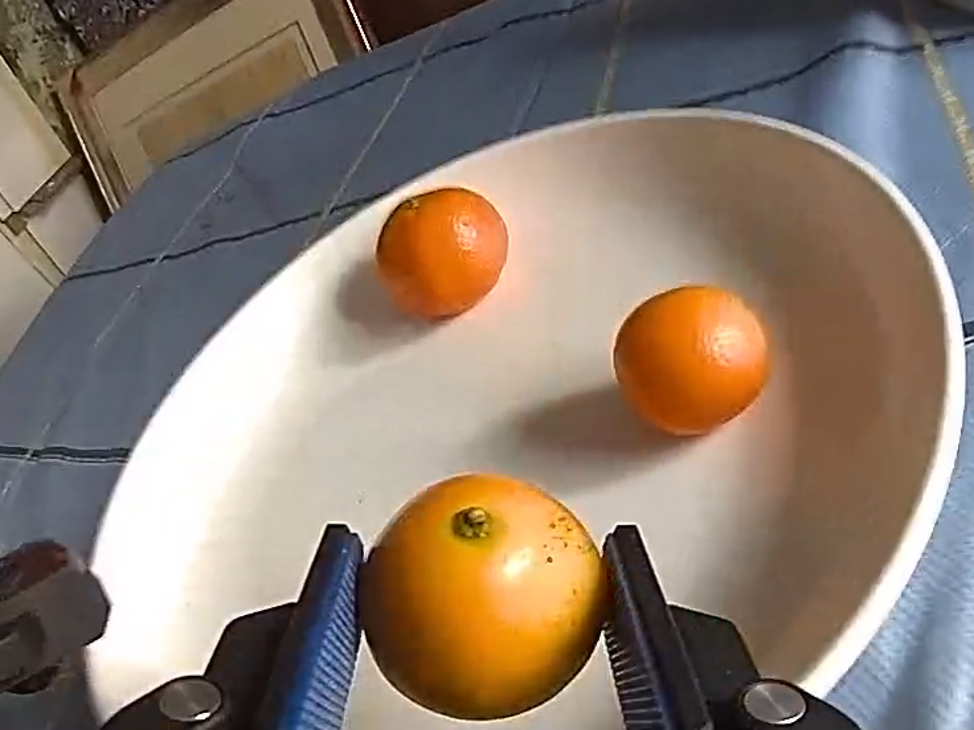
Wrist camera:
Input: Judging by the image, how wide do you think the orange-red fruit at (694, 357) is? (in mm) Just the number.
Output: 37
Input: Give me the depth of the white plate. (in mm) Just the number.
Output: 292
